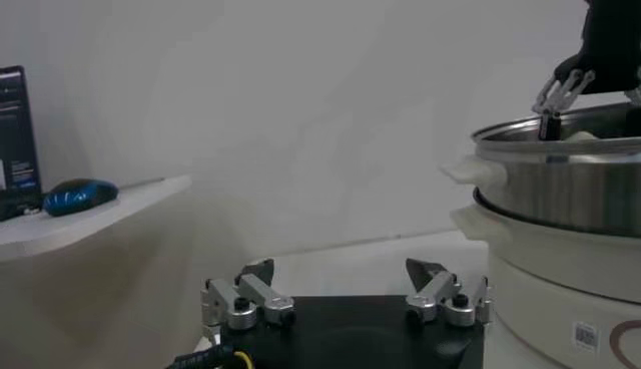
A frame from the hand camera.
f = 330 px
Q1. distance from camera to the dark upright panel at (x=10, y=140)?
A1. 61.9 centimetres.

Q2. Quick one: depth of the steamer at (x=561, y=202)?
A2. 27.3 centimetres.

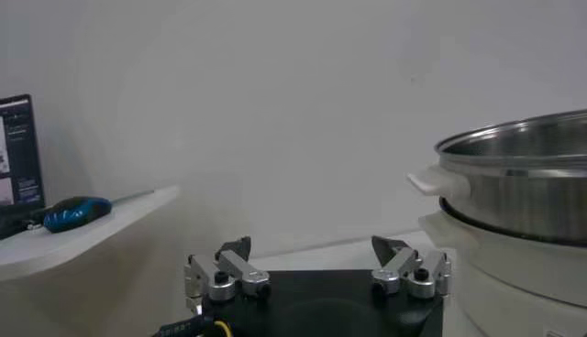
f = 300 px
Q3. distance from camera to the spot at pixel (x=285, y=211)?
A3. 68.6 centimetres.

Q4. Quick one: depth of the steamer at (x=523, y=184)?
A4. 25.7 centimetres.

